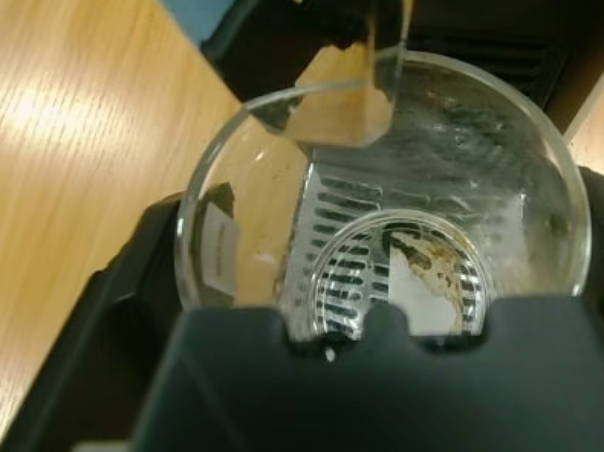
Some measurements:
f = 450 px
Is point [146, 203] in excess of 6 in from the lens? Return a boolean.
True
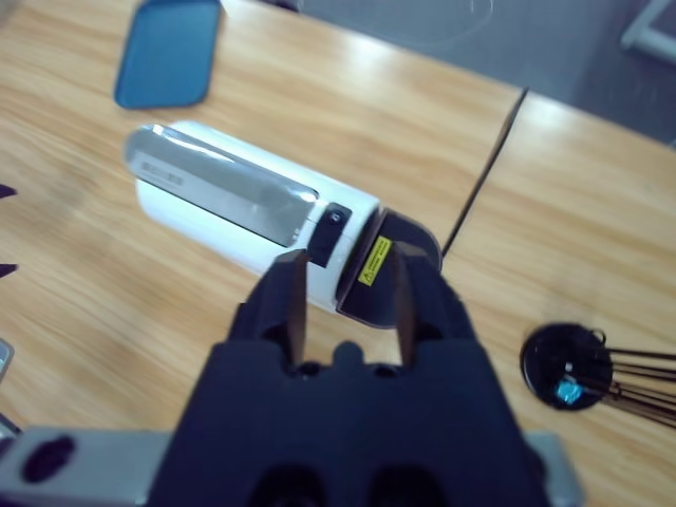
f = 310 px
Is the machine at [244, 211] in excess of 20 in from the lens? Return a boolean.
False
